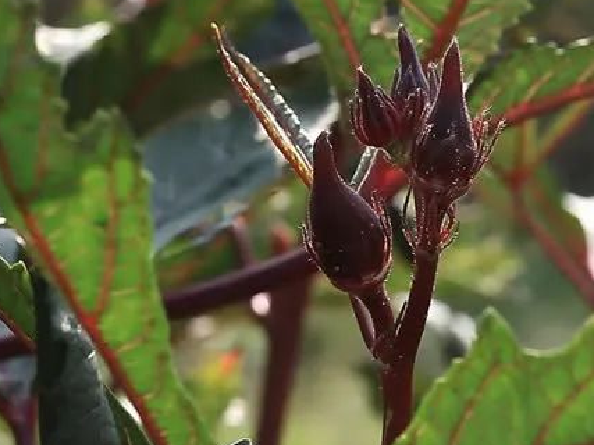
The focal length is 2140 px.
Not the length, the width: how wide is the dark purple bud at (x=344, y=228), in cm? ~1.5 centimetres
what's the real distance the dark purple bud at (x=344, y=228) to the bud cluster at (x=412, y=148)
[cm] ~2.0 centimetres
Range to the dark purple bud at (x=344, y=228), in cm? ~38.2 centimetres
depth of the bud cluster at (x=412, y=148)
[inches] ~15.2 inches
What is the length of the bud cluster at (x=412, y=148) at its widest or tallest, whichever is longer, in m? ~0.047 metres
